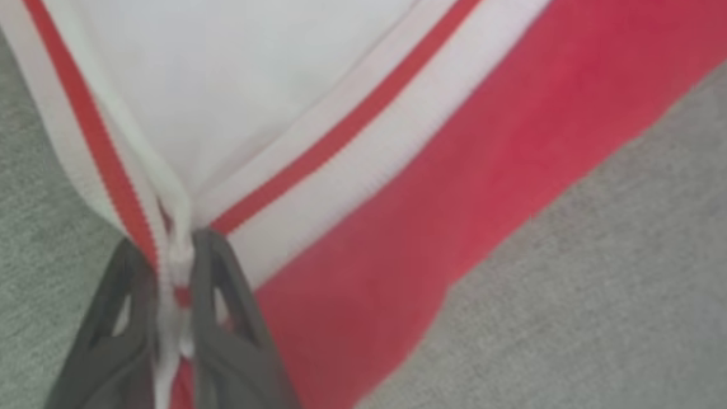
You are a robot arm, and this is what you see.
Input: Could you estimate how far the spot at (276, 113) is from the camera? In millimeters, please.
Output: 124 millimeters
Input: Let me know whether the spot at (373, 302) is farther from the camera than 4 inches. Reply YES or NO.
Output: YES
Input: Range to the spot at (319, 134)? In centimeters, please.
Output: 12.6 centimeters
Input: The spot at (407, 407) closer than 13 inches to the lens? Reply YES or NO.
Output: YES
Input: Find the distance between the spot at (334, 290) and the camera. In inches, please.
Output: 5.3 inches
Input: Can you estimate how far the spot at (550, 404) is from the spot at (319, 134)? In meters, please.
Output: 0.097 meters
